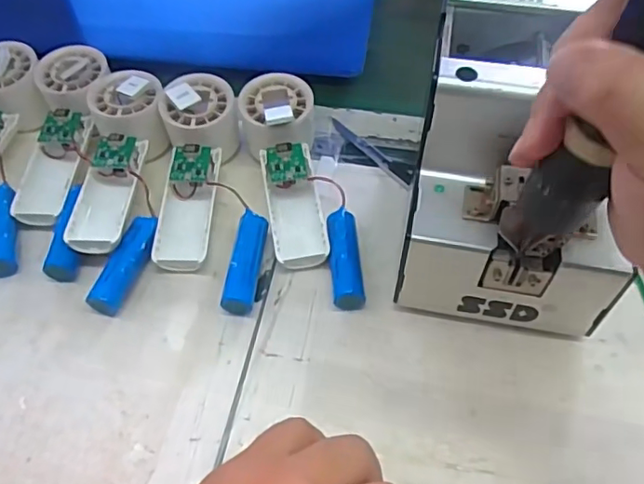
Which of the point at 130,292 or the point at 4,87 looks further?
the point at 4,87

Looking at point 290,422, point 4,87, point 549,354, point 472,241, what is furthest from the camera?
point 4,87

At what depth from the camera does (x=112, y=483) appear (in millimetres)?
313

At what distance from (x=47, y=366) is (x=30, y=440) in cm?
4.6

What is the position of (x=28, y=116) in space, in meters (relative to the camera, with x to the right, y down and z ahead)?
(-0.242, -0.103, 0.464)

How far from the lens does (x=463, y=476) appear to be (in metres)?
0.317

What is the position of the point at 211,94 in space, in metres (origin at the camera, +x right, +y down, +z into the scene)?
(-0.084, -0.113, 0.431)

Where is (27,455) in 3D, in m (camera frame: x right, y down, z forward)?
(-0.169, 0.123, 0.323)

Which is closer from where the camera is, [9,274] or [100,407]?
[100,407]

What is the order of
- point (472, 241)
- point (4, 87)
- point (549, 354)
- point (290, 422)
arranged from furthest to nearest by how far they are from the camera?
point (4, 87) > point (549, 354) > point (472, 241) > point (290, 422)

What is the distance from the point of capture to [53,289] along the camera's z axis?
1.280ft

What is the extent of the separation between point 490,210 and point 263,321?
163 millimetres

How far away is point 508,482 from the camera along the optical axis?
0.314 meters

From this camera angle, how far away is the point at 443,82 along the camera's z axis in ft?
0.985

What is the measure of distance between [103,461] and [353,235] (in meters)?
0.210

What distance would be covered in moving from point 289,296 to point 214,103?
6.34 inches

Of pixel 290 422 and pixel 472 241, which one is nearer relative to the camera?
pixel 290 422

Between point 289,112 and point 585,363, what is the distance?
263mm

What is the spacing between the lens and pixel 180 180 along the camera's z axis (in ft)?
1.362

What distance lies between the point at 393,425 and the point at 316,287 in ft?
0.352

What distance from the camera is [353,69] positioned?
53.0cm

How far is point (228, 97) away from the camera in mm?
437

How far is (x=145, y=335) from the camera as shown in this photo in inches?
14.58
